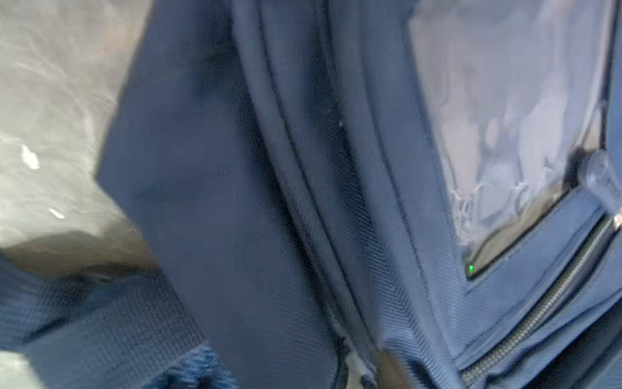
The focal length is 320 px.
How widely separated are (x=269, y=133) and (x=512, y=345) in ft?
0.41

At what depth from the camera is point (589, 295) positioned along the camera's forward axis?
0.458 feet

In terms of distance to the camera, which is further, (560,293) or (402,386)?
(560,293)

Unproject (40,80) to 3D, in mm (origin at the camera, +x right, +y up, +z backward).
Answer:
(-79, 31, -97)

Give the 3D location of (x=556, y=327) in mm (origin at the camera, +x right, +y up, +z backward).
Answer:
(109, -55, -138)

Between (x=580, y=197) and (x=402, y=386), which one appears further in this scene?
(x=580, y=197)

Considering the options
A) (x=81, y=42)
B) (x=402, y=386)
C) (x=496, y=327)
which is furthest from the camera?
(x=496, y=327)

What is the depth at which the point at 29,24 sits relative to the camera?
0.09m

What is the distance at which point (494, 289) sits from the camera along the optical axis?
0.398ft

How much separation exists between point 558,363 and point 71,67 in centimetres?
22.3

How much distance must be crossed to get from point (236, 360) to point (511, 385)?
0.12m

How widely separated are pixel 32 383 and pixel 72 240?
2.12 inches

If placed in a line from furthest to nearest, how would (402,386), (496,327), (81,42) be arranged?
1. (496,327)
2. (81,42)
3. (402,386)

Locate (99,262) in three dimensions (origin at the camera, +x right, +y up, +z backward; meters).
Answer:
(-0.073, -0.022, -0.114)

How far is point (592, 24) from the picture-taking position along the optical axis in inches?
4.31

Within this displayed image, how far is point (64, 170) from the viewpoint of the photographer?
0.10 m

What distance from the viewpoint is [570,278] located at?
0.441ft

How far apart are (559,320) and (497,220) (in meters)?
0.06

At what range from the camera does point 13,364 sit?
115mm

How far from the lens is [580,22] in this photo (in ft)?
0.35

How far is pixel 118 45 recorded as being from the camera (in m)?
0.10

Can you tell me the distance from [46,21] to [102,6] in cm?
1.5

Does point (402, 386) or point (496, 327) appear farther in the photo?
point (496, 327)
